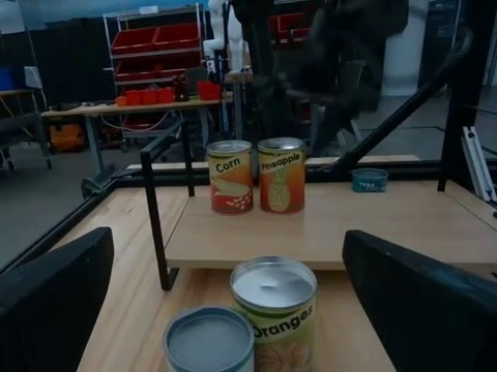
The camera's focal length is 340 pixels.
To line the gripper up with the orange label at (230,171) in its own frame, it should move 23 mm right and 83 mm down.
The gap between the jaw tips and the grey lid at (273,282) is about 176 mm.
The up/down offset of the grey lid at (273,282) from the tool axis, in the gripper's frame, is 108 mm down.
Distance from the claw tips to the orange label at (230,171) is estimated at 372 mm.
